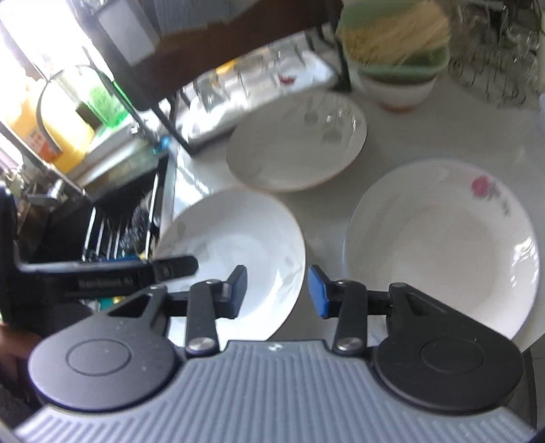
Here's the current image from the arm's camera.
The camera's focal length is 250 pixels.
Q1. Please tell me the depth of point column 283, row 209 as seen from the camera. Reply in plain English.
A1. The depth of point column 283, row 209 is 9.5 inches.

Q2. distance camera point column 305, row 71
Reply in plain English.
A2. Relative to the camera, point column 305, row 71 sits at a depth of 15.1 inches.

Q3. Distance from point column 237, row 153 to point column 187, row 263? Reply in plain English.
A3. Point column 237, row 153 lies at a distance from point column 187, row 263 of about 7.1 inches.

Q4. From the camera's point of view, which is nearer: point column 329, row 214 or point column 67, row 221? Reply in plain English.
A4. Out of point column 329, row 214 and point column 67, row 221, closest to the camera is point column 329, row 214.

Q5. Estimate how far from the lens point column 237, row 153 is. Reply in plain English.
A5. Point column 237, row 153 appears at a camera distance of 13.1 inches.

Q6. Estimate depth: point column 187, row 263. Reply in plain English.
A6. From the viewpoint of this photo, point column 187, row 263 is 7.9 inches away.

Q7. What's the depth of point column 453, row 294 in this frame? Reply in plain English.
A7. Looking through the camera, point column 453, row 294 is about 6.9 inches away.

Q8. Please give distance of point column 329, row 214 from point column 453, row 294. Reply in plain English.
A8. Between point column 329, row 214 and point column 453, row 294, the distance is 6.1 inches.

